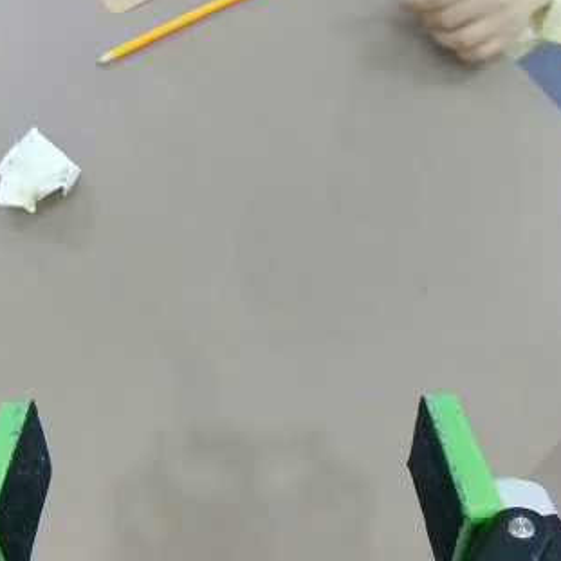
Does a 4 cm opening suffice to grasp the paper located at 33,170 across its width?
no

